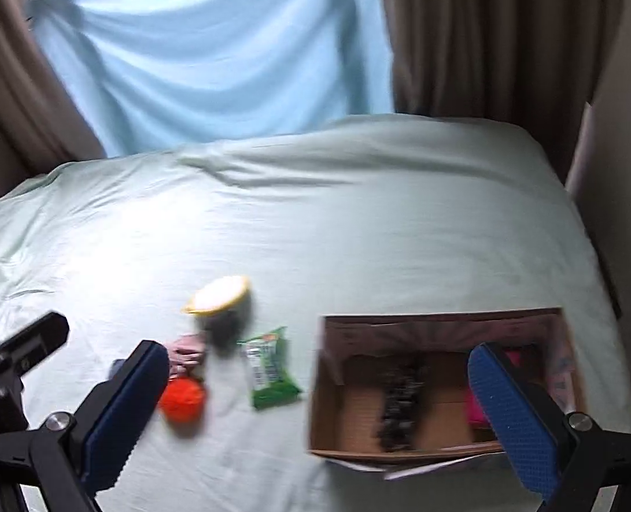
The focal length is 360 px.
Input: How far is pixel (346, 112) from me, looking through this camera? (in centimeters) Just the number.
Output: 107.5
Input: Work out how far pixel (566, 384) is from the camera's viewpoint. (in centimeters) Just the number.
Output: 32.3
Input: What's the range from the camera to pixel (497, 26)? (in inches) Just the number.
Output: 24.6
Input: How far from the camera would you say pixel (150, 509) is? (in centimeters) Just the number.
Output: 37.7
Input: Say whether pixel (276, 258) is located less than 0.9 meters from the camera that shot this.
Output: Yep
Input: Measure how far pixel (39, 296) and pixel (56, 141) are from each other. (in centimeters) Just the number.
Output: 68.7
